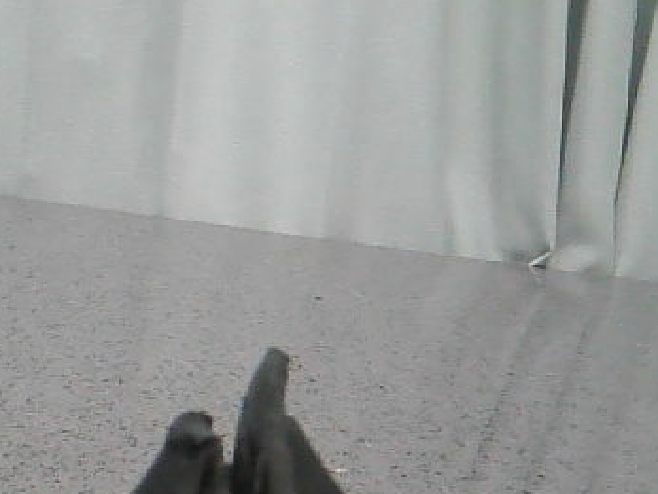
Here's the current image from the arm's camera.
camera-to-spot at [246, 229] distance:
79.5 cm
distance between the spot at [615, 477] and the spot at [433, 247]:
41.0 cm
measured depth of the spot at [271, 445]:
10.7 cm
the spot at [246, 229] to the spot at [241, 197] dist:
2.8 cm
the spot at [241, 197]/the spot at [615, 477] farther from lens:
the spot at [241, 197]
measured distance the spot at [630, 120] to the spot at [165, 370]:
52.6 cm
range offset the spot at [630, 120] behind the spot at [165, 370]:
36.5 cm
